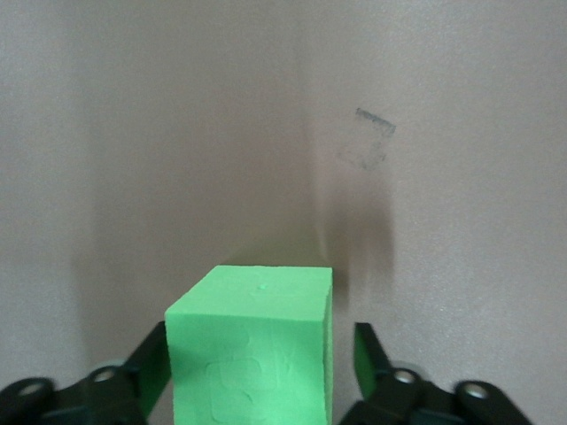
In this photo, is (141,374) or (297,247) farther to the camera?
(297,247)

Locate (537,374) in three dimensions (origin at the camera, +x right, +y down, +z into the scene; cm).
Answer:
(12.0, 7.5, 16.3)

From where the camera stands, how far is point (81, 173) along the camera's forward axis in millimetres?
187

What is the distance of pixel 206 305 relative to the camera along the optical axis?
12.5 centimetres

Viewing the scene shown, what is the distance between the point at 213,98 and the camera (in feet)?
0.553

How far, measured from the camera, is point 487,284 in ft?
0.527

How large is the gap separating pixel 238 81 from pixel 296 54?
3.0 centimetres

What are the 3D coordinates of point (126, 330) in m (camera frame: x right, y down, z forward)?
(-0.093, 0.067, 0.199)

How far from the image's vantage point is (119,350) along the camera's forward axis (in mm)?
202

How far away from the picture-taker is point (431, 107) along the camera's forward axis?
0.153m

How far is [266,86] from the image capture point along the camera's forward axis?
16.3 centimetres

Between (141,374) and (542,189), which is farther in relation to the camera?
(542,189)

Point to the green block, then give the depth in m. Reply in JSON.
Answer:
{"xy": [252, 353], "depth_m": 0.118}

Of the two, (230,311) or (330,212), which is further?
(330,212)

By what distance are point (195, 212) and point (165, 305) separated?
5.7cm

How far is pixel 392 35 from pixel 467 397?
14.2 cm

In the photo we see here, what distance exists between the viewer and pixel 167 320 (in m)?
0.122
